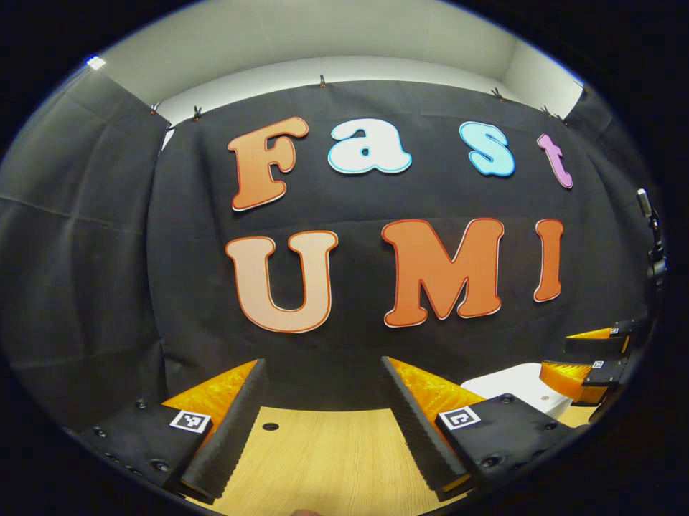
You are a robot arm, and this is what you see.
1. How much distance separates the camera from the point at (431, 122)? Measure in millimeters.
355 millimeters
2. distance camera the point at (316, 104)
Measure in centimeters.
36.7 centimeters
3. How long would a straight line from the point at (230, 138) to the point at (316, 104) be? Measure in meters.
0.202 meters
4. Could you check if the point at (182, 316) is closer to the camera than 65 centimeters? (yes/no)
Yes
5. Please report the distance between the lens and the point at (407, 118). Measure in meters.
0.360 meters
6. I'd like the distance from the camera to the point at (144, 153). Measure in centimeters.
36.0 centimeters
